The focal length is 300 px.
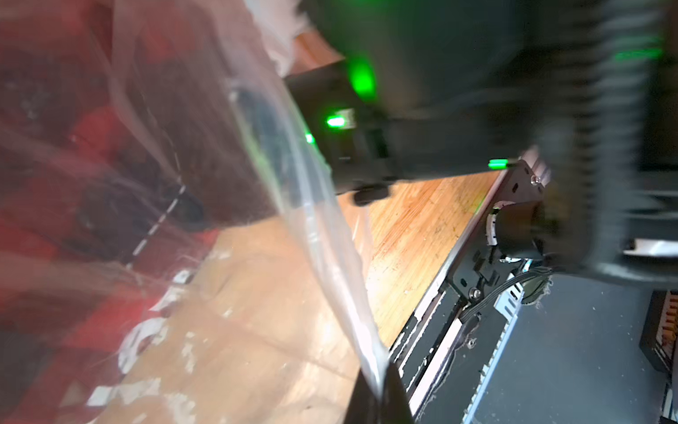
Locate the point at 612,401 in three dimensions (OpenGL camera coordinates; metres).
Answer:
(0.415, -0.270, -0.403)

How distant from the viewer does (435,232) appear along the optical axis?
1.064 feet

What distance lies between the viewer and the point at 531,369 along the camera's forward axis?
353 millimetres

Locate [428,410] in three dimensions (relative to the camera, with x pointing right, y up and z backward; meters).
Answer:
(0.093, -0.190, -0.299)

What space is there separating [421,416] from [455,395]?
4.6 cm

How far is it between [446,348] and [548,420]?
0.193 metres

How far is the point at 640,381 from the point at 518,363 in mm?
299

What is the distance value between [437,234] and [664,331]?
490 mm

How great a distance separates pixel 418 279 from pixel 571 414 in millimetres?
305

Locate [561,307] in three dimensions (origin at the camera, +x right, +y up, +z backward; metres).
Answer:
(0.316, -0.126, -0.385)

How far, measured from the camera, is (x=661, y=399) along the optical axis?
449 millimetres

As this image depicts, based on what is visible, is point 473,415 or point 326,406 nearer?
point 326,406

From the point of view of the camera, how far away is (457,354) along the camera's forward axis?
318 mm

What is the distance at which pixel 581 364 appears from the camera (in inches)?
15.26

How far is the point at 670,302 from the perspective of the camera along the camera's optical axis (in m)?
0.459

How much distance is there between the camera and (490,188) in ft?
1.185

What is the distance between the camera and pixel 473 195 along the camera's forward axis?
13.73 inches

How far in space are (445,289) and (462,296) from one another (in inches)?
1.02

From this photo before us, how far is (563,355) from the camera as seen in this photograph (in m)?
0.376
